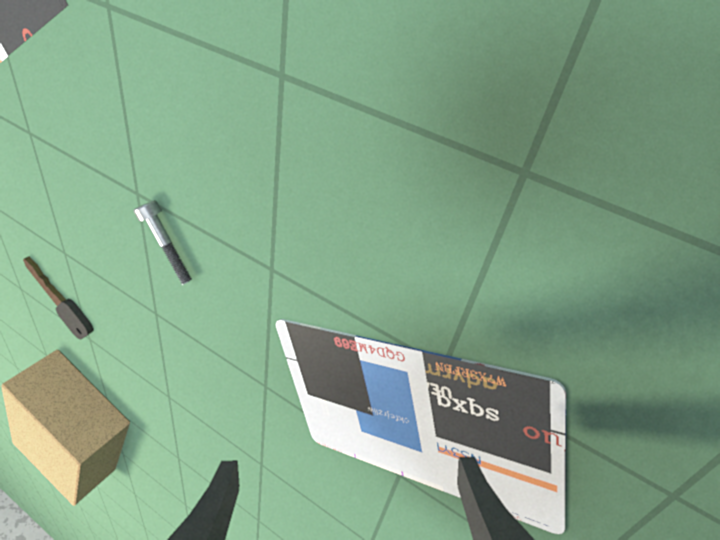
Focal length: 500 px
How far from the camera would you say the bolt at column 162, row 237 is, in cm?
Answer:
15.9 cm
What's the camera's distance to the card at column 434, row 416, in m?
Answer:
0.137 m
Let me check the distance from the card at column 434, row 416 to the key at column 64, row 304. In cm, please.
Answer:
19.1 cm
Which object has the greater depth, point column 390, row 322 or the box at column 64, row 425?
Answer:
the box at column 64, row 425
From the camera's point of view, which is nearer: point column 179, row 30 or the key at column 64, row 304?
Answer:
point column 179, row 30
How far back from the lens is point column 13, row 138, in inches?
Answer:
7.5 in
